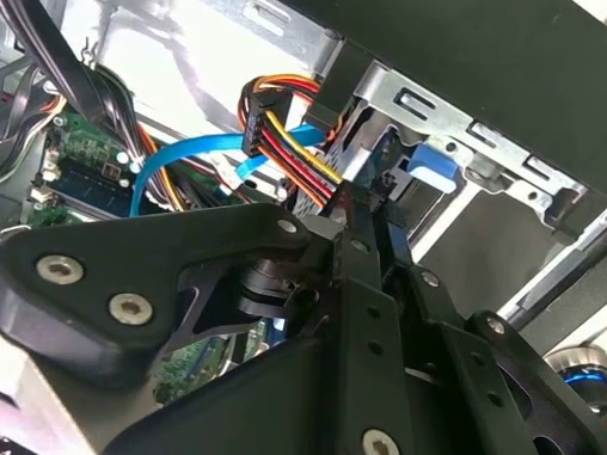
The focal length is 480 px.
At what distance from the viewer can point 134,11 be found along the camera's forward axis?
11.31 inches

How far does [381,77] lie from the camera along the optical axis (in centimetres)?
13.2

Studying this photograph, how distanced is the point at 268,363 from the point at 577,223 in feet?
0.413

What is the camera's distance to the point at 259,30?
0.128 meters

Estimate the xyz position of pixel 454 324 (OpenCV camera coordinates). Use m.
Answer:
(0.036, 0.023, 0.109)

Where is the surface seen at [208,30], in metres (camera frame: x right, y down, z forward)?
(-0.057, -0.118, 0.291)

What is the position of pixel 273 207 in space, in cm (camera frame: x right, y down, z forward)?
(-0.7, -0.5, 11.6)

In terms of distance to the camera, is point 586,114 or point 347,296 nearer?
point 347,296

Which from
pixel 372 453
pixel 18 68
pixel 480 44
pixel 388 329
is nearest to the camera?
pixel 372 453

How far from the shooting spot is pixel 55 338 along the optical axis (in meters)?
0.066

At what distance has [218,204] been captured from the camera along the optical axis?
0.931 feet

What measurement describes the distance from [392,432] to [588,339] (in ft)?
1.440

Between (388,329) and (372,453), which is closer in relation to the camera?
(372,453)

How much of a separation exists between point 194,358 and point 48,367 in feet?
1.235

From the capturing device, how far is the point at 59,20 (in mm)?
235

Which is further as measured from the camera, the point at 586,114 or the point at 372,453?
the point at 586,114

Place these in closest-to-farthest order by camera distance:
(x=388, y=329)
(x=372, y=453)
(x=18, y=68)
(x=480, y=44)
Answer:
(x=372, y=453) → (x=388, y=329) → (x=480, y=44) → (x=18, y=68)

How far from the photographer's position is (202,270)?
0.298 feet

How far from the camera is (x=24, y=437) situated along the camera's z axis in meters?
0.072

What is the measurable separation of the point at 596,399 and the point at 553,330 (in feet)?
0.965

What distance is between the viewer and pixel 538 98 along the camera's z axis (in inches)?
4.98

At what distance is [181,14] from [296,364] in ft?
0.869

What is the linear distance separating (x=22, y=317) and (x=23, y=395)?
0.51 inches
